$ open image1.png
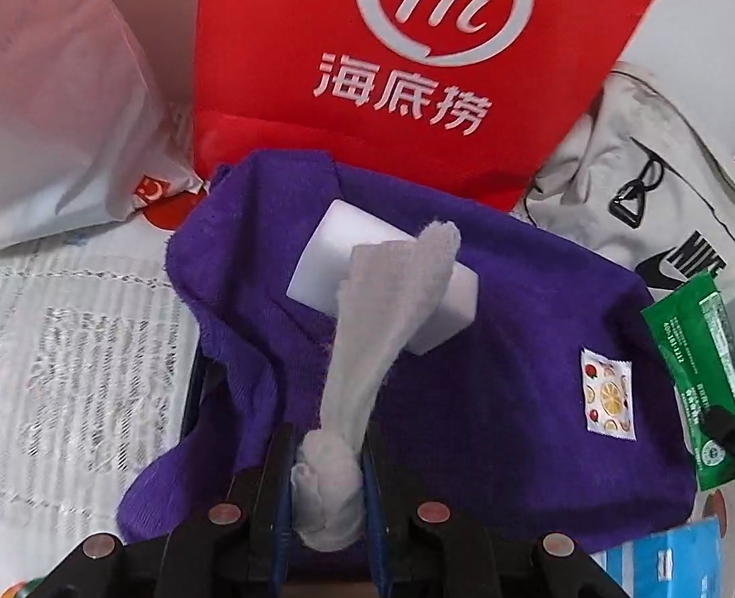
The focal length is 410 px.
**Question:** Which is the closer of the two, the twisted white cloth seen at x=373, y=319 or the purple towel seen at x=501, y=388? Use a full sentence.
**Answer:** For the twisted white cloth seen at x=373, y=319 versus the purple towel seen at x=501, y=388, closer to the camera is the twisted white cloth.

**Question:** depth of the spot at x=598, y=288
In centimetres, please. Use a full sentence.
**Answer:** From the lens, the spot at x=598, y=288 is about 29.7 cm away.

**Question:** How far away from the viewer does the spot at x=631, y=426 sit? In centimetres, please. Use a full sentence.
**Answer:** The camera depth at the spot at x=631, y=426 is 25.7 cm.

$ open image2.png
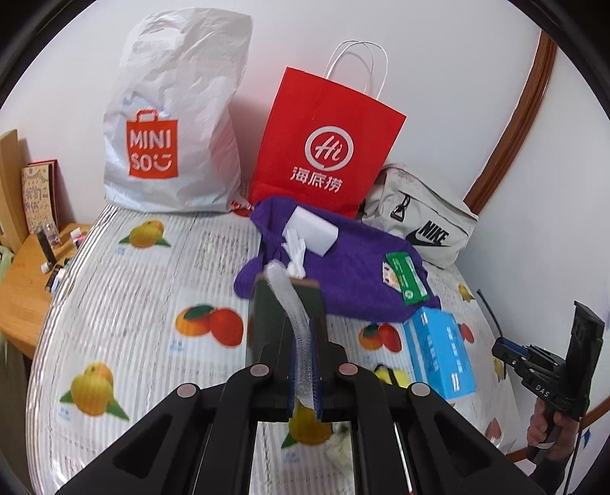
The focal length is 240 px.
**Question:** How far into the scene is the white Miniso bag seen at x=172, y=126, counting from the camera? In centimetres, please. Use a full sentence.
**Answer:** The camera sees the white Miniso bag seen at x=172, y=126 at a depth of 22.0 cm.

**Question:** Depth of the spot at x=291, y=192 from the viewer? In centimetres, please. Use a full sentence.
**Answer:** Relative to the camera, the spot at x=291, y=192 sits at a depth of 43.2 cm.

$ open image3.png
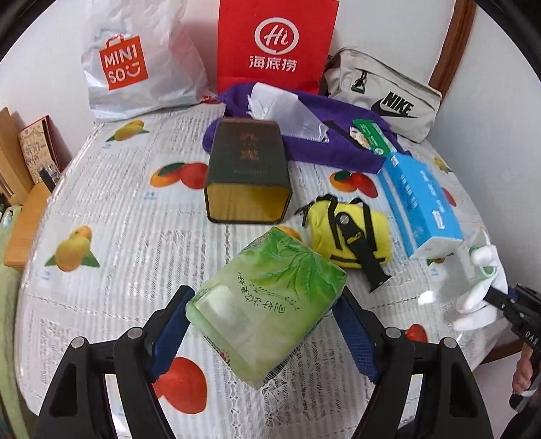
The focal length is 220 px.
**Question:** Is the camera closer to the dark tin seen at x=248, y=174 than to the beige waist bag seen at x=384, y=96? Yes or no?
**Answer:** Yes.

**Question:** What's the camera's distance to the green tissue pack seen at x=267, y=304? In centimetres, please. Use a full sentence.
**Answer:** In this image, the depth of the green tissue pack seen at x=267, y=304 is roughly 9.0 cm.

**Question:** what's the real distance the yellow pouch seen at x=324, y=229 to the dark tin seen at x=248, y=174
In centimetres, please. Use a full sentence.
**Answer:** The distance of the yellow pouch seen at x=324, y=229 from the dark tin seen at x=248, y=174 is about 9.5 cm.

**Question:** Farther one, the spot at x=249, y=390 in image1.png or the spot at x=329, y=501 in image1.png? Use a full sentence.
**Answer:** Measured from the camera, the farther of the spot at x=249, y=390 in image1.png and the spot at x=329, y=501 in image1.png is the spot at x=249, y=390 in image1.png.

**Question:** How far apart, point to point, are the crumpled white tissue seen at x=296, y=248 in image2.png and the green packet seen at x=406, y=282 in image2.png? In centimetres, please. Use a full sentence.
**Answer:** In the real scene, the crumpled white tissue seen at x=296, y=248 in image2.png and the green packet seen at x=406, y=282 in image2.png are separated by 23.6 cm, point to point.

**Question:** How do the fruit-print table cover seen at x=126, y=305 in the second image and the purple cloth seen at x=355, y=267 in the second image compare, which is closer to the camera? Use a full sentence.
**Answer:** Of the fruit-print table cover seen at x=126, y=305 in the second image and the purple cloth seen at x=355, y=267 in the second image, the camera is closer to the fruit-print table cover.

